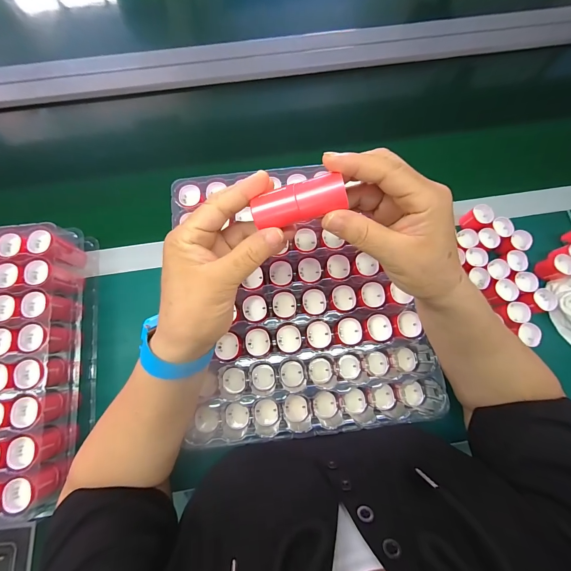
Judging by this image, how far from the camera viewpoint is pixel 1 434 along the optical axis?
0.308m

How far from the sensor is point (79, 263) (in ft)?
1.363

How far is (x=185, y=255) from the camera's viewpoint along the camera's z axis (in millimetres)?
218

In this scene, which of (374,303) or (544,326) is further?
(544,326)

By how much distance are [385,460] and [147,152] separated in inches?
51.82

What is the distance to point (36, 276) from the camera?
0.364 meters

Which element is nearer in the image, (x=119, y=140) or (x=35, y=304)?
(x=35, y=304)

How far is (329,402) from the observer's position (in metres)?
0.368

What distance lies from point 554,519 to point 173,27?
160.9 centimetres

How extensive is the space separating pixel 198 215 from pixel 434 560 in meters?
0.274

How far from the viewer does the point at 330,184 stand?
21.0cm

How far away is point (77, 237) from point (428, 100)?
1019 millimetres

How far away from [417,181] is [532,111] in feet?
2.409

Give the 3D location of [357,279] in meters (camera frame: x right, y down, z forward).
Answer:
(0.094, -0.007, 0.385)

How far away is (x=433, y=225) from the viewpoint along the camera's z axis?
8.28 inches

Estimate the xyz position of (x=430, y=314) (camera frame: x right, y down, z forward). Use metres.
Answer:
(0.139, 0.028, 0.280)

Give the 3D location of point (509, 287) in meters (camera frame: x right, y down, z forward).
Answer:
(0.307, 0.003, 0.400)

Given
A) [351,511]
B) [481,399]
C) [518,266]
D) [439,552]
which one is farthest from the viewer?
[518,266]

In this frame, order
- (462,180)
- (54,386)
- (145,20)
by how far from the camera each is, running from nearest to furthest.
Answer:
(54,386)
(462,180)
(145,20)

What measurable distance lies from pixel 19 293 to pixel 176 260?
0.267 m

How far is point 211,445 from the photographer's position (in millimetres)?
306

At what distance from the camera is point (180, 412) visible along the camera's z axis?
0.274 meters
